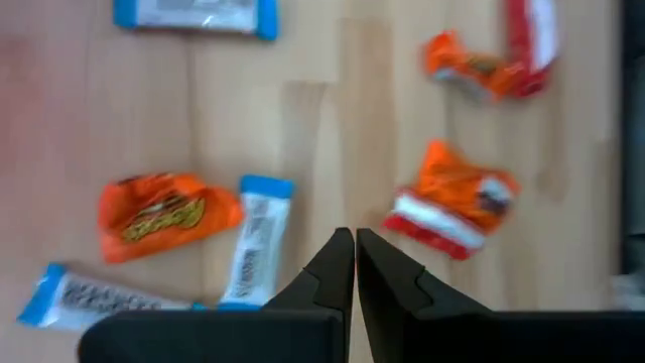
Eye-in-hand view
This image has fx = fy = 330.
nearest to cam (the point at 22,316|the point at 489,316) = point at 489,316
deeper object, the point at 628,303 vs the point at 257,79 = point at 628,303
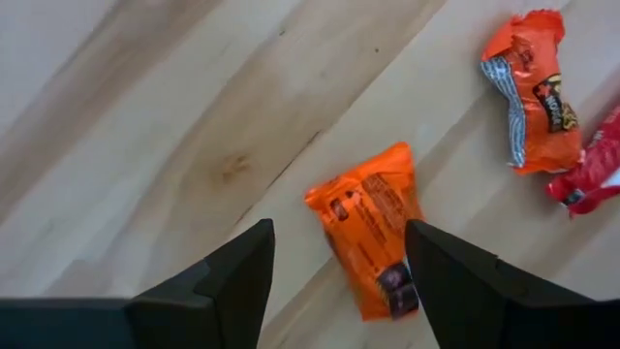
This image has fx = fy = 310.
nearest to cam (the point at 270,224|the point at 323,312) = point at 270,224
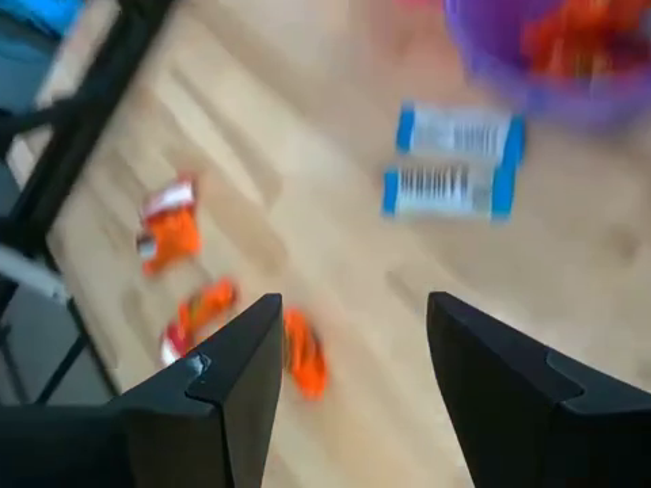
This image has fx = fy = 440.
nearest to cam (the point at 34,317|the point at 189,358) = point at 189,358
